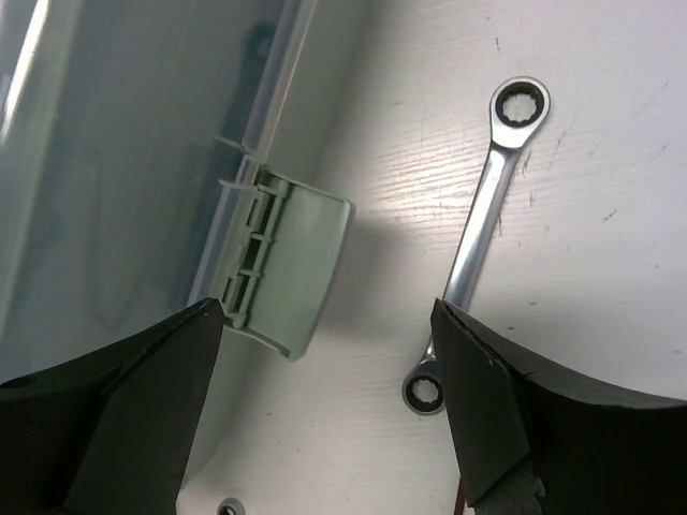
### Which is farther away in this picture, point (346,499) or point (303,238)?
Point (346,499).

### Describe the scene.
A shiny metal wrench lies on a pale, scuffed surface beside a translucent plastic container with a pale green latch. Two dark gripper fingers reach in from the bottom corners. A small ring-shaped item is partly visible at the bottom edge.

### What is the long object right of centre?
It is a double-ended metal ratchet wrench.

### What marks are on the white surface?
It has faint grain-like lines and small dark scratches and specks.

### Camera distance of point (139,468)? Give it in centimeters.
Around 9.2 centimeters.

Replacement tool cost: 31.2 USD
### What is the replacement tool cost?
31.2 USD

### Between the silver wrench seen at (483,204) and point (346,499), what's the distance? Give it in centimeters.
Around 24.2 centimeters.

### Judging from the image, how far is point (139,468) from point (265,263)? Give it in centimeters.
Around 14.2 centimeters.

